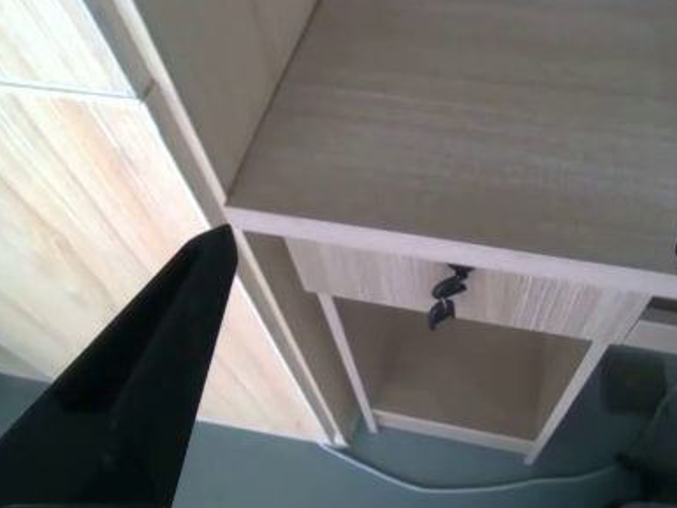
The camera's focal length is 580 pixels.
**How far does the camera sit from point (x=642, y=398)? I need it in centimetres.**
95.5 centimetres.

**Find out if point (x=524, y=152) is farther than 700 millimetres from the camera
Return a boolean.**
False

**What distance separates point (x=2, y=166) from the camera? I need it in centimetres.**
About 42.3 centimetres.

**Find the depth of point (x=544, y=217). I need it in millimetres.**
About 381 millimetres.

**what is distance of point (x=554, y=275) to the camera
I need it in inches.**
Roughly 14.8 inches from the viewpoint.

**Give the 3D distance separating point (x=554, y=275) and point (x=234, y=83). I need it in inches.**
They're about 10.1 inches apart.

